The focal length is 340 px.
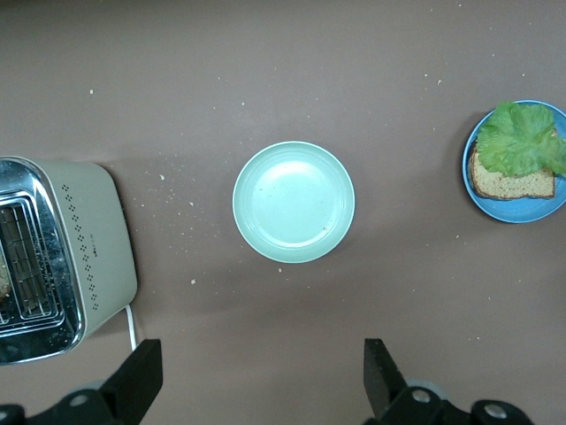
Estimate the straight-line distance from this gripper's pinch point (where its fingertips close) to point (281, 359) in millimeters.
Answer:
489

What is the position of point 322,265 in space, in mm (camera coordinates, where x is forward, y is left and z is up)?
(595, -63, -85)

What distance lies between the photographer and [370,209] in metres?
0.585

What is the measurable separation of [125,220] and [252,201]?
0.220m

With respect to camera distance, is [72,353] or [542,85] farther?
[72,353]

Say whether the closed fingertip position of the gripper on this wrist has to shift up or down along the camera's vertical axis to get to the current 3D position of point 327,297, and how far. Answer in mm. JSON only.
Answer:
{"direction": "down", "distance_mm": 81}

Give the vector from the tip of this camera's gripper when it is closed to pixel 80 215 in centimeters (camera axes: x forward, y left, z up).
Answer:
(27.9, 25.8, 6.3)

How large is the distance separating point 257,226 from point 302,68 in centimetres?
26.8

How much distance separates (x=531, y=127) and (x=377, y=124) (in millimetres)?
236

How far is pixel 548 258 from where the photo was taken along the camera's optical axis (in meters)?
0.600

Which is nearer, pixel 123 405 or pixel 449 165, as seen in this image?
pixel 123 405

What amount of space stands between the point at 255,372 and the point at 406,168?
44.7 centimetres

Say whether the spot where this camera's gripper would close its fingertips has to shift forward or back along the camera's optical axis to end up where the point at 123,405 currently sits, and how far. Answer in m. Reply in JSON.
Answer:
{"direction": "back", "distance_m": 0.049}

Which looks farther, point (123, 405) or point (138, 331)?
point (138, 331)

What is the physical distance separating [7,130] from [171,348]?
0.457m

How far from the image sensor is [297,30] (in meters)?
0.550

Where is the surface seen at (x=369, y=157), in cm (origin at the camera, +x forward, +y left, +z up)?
(57.5, -14.0, 9.9)

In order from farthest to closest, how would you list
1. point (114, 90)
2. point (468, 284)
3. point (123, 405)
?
1. point (468, 284)
2. point (114, 90)
3. point (123, 405)

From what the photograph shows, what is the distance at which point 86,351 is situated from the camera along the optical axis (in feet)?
1.986

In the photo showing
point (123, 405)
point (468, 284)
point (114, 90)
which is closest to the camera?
point (123, 405)

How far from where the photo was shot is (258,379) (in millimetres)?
617

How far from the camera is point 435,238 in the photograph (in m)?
0.593

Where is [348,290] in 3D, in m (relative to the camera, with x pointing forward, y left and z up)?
(0.601, -0.111, -0.131)

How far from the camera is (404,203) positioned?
0.585 metres

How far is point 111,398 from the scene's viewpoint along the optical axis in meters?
0.111

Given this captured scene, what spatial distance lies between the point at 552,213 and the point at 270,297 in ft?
1.681

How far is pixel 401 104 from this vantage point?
0.566 m
